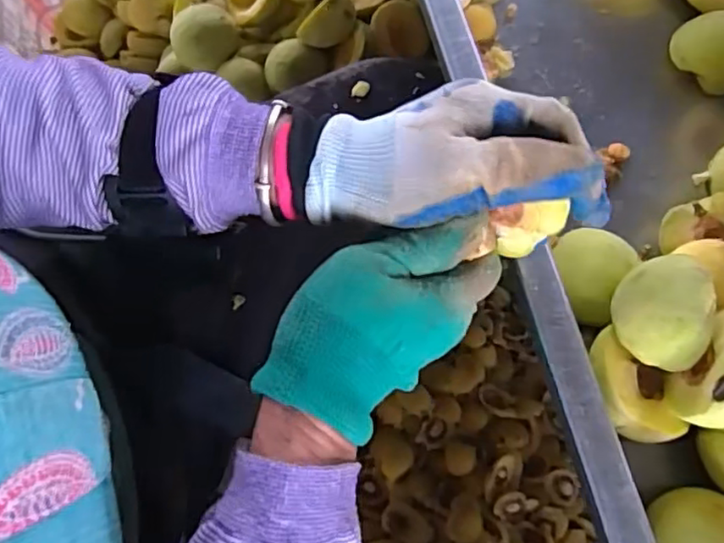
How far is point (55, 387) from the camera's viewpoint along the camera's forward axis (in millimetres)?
248

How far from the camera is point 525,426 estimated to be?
636mm

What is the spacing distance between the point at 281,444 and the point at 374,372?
0.044m

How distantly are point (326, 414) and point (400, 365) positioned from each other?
3.5 cm

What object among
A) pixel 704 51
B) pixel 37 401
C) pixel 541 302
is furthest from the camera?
pixel 704 51

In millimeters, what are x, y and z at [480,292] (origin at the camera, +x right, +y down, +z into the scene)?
(54, 8, 278)

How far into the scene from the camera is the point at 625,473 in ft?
0.970

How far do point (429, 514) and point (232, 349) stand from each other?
30.7 centimetres

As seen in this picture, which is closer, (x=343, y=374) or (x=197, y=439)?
(x=343, y=374)

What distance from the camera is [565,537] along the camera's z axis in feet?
1.958

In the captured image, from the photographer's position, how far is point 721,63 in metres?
0.370

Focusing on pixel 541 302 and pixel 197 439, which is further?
pixel 197 439

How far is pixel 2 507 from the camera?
0.220 meters

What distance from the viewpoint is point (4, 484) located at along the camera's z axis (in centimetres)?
22.2

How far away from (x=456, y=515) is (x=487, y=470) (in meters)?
0.048

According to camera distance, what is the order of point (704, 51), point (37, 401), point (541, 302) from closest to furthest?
point (37, 401) < point (541, 302) < point (704, 51)

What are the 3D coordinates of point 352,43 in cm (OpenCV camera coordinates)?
(-0.6, -19.2, 49.9)

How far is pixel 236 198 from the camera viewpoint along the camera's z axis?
11.15 inches

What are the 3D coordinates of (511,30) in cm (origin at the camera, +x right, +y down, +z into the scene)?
(10.3, -16.5, 39.9)

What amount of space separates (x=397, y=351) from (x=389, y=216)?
55 millimetres

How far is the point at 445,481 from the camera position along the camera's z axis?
0.619 meters

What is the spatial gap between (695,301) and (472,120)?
138 millimetres
